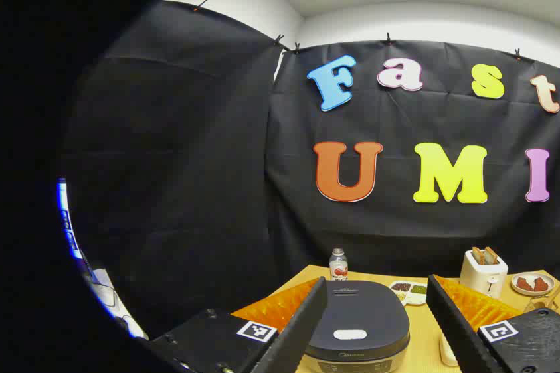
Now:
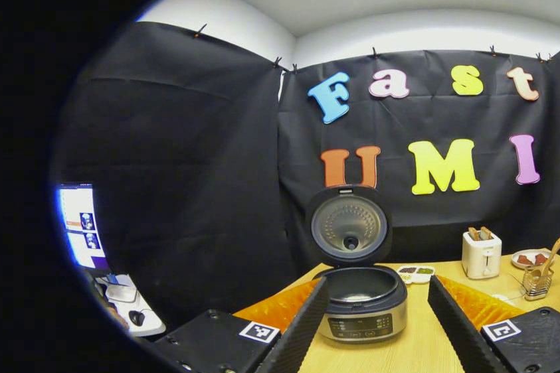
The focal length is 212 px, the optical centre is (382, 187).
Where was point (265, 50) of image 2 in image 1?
[267, 27]
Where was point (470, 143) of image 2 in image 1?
[483, 151]
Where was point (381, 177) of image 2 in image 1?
[380, 178]
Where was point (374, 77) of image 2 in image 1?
[384, 65]
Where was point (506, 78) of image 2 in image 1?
[529, 85]
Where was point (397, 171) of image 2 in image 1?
[399, 173]
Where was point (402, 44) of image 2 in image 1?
[421, 34]
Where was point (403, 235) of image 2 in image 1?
[398, 247]
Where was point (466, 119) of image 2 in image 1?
[482, 123]
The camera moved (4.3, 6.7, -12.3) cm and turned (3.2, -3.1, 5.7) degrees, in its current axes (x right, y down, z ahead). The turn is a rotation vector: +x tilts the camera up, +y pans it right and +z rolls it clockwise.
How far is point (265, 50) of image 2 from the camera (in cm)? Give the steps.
In image 1: (267, 27)
Lens distortion: too large to triangulate
Estimated depth: about 112.4 cm
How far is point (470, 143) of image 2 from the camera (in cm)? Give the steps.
In image 1: (483, 151)
Lens distortion: too large to triangulate
Estimated depth: about 98.8 cm
